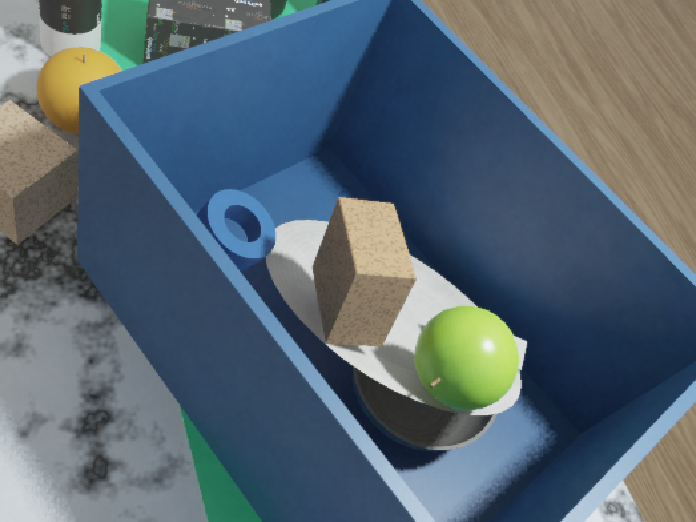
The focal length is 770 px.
What is the Euclidean distance between the box near (x=11, y=171) and the spot at pixel (x=539, y=438)? (Unit: cm) Just the number. 51.6
Judging from the image, how far is the spot at pixel (x=159, y=418) from the spot at pixel (x=1, y=121)? (Unit: cm) Just the number. 28.3
From the camera, how far is the spot at pixel (x=292, y=56)? (Unit: cm) Just the number. 62.6
What's the 3D distance the spot at pixel (x=595, y=224) to the spot at pixel (x=292, y=56)? (Unit: cm) Just the number. 27.8
Work out how far the box near (x=11, y=171) is from the camera's viewpoint. (Unit: cm) Just the number. 62.3
How far from the camera would you say the spot at pixel (x=595, y=224) is? (Unit: cm) Just the number. 60.7
